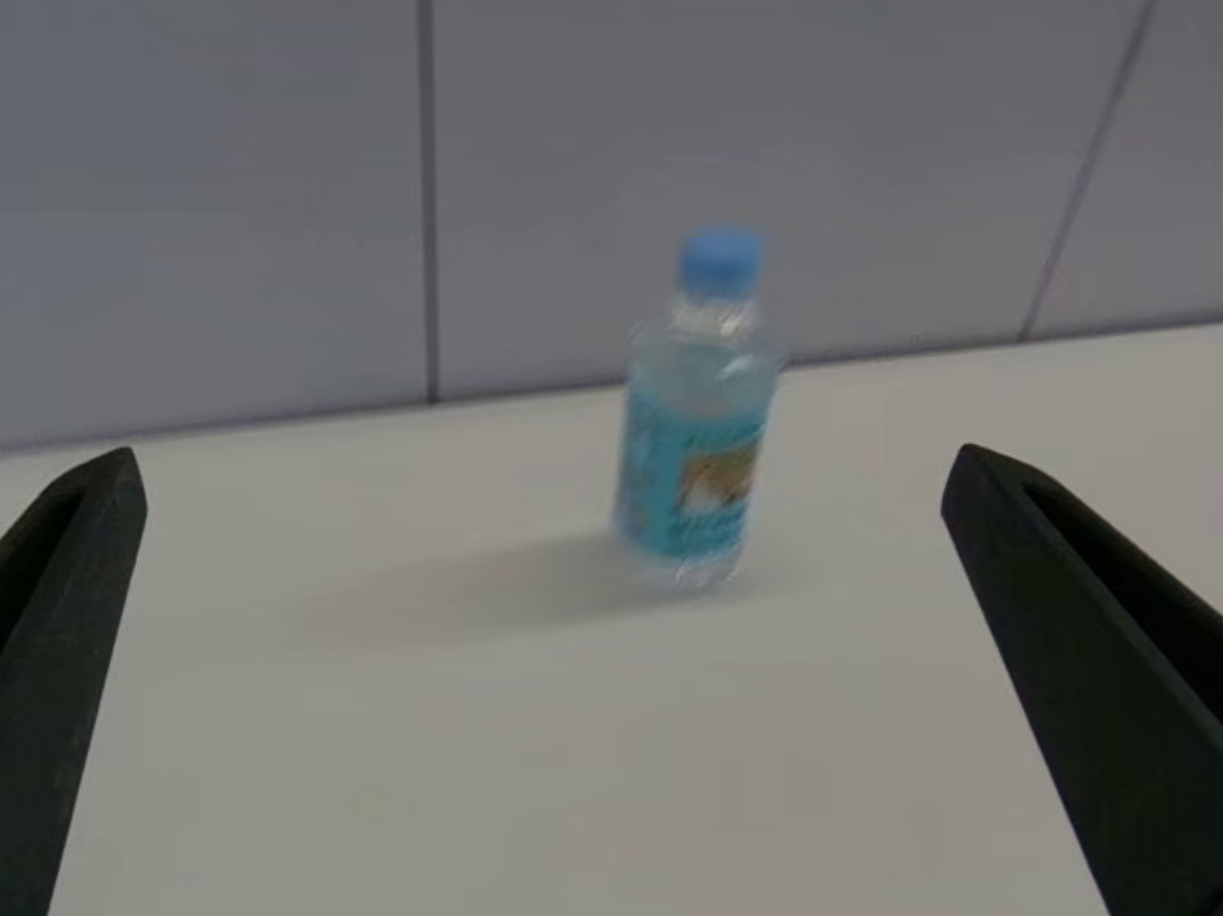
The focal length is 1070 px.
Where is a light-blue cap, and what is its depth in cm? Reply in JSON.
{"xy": [722, 253], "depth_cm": 42.7}
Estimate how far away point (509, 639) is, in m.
0.504
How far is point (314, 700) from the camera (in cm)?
47.5
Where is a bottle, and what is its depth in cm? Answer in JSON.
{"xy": [707, 360], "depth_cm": 44.3}
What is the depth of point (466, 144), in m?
0.555
